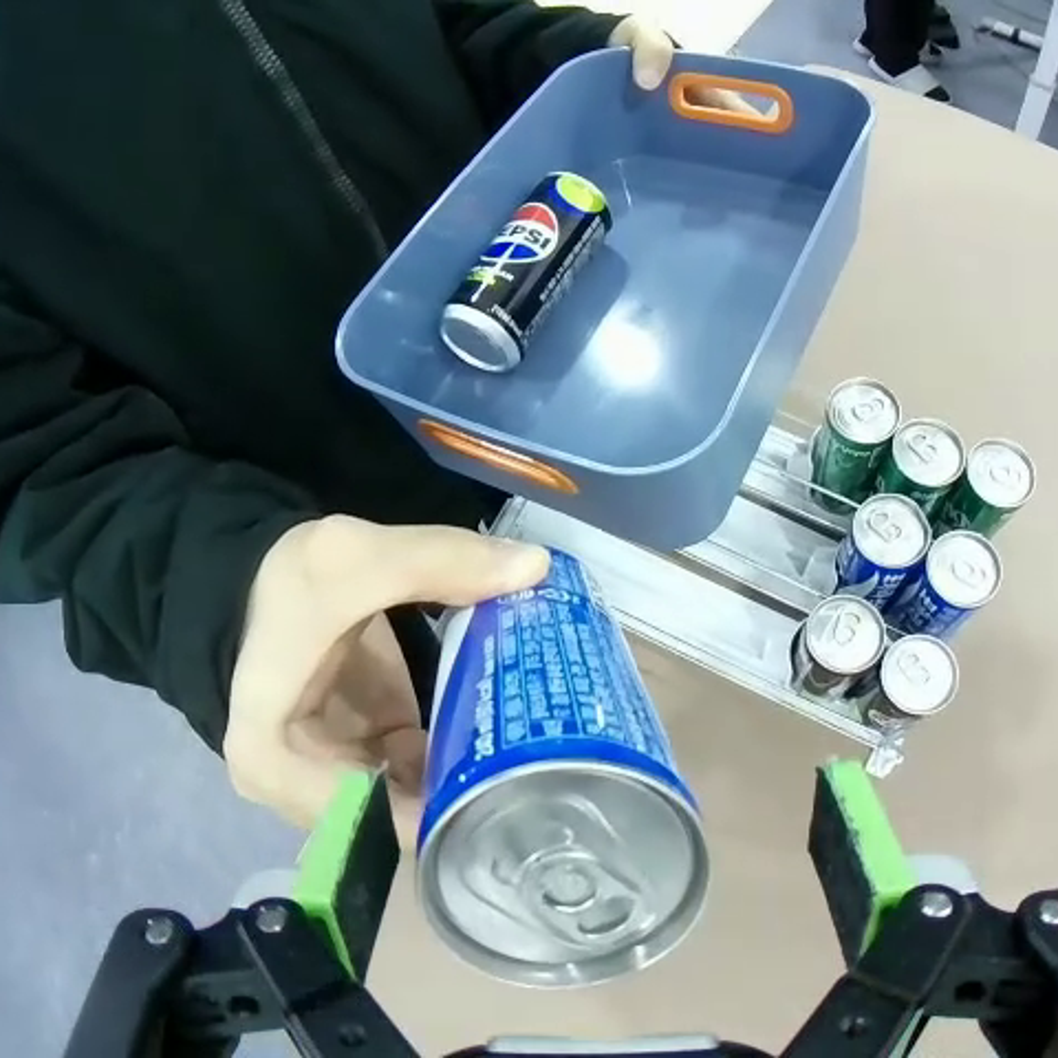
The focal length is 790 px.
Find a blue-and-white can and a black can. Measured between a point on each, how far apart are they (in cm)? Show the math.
Blue-and-white can: pixel (547, 752), depth ~ 14.4 cm
Black can: pixel (525, 270), depth ~ 40.2 cm
Offset across the image ~ 18.3 cm
Depth offset = 40.2 - 14.4 = 25.8 cm
Distance = sqrt(offset across the image**2 + depth offset**2) = sqrt(18.3**2 + 25.8**2) = 31.6 cm
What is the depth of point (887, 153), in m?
0.79
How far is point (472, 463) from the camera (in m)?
0.37
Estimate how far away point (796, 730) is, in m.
0.59
